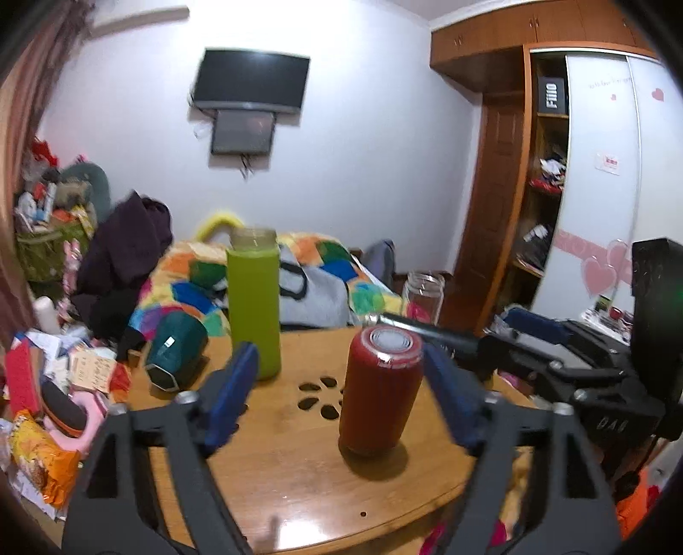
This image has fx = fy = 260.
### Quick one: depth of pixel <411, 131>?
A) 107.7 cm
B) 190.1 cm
B) 190.1 cm

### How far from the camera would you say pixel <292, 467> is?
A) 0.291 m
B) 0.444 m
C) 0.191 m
C) 0.191 m

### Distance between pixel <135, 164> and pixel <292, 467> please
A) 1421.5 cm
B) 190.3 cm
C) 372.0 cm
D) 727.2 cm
B) 190.3 cm

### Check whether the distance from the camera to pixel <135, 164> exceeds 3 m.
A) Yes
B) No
B) No

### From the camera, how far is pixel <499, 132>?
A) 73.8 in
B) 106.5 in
A) 73.8 in

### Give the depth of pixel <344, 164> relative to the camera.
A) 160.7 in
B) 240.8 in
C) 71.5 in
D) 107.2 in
C) 71.5 in

